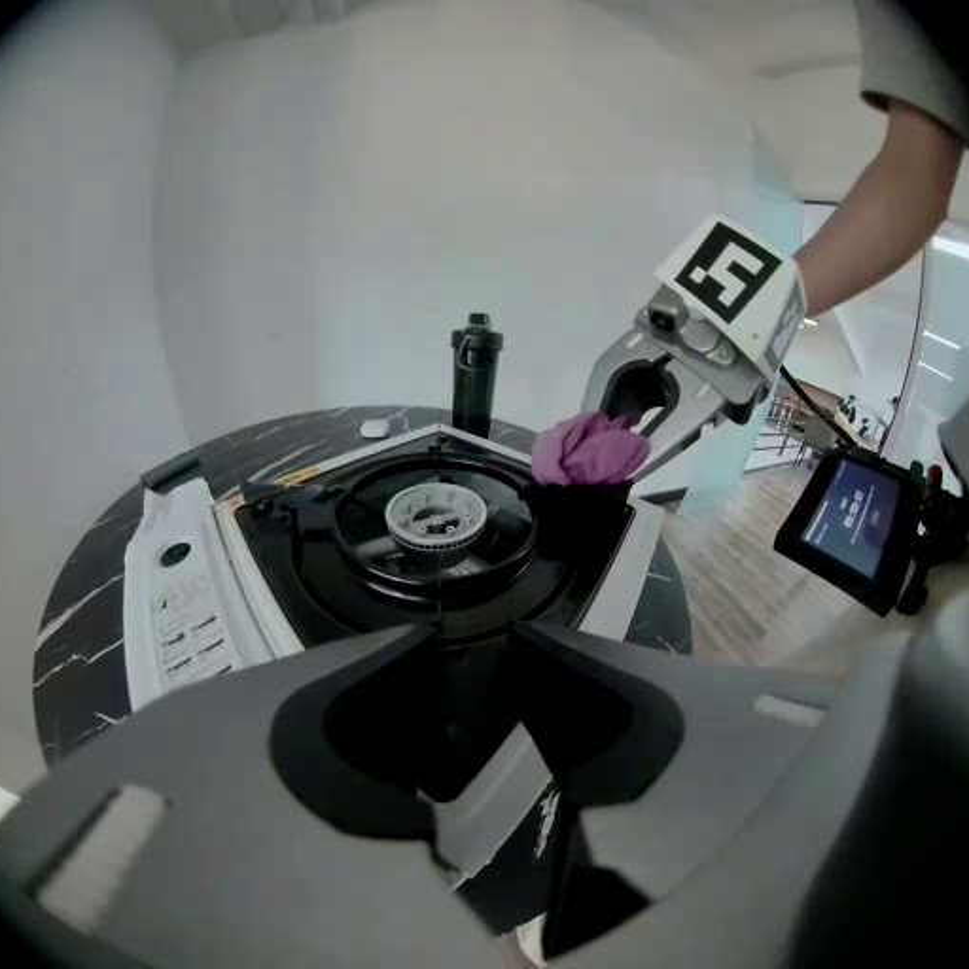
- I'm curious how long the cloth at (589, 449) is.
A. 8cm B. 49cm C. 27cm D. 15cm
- A.
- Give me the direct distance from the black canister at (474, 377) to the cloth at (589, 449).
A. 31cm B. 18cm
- A.
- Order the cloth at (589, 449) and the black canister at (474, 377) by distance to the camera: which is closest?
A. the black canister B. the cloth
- B.
